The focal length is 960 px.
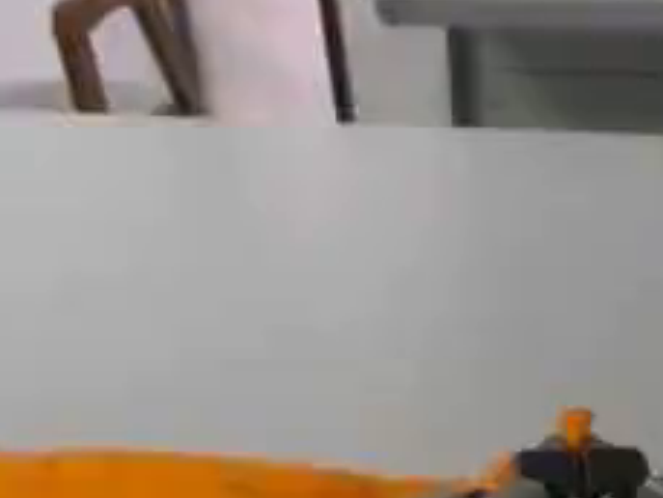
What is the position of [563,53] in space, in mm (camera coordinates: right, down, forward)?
(363, -308, 1477)

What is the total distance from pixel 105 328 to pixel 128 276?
47mm

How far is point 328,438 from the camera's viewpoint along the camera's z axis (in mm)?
369

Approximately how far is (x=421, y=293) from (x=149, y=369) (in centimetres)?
12.2

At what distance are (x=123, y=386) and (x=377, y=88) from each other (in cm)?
89.5

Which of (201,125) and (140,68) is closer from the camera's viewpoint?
(201,125)

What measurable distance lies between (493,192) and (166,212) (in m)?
0.184

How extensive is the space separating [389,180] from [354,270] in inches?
3.99

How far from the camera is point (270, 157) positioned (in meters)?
0.623

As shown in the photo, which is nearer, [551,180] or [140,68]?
[551,180]

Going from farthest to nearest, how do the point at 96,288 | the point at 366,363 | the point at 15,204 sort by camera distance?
1. the point at 15,204
2. the point at 96,288
3. the point at 366,363

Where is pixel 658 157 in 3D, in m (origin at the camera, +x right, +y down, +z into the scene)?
(0.191, -0.054, 0.540)

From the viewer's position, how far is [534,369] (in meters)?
0.383

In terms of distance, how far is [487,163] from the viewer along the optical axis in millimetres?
570

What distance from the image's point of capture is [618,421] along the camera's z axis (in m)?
0.345

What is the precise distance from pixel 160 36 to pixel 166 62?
0.048 meters

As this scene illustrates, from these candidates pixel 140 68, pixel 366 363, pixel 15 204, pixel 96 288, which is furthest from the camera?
pixel 140 68

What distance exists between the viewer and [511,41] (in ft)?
4.960

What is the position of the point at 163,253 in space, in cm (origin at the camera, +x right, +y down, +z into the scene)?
(-8.3, 0.2, 52.9)

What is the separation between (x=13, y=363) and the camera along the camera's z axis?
17.95 inches

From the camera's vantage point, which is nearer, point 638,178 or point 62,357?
point 62,357

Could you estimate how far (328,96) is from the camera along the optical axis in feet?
6.601

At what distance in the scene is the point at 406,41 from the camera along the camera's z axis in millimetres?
1324
